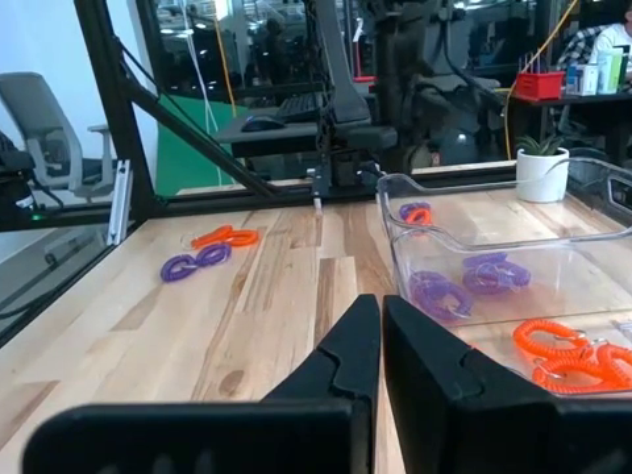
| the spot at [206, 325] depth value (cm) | 43.9 |
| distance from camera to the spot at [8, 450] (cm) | 31.5 |
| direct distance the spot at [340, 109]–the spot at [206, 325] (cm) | 41.2 |
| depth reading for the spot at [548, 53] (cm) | 251.3 |
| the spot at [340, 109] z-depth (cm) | 68.6 |
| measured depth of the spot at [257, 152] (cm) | 109.6 |
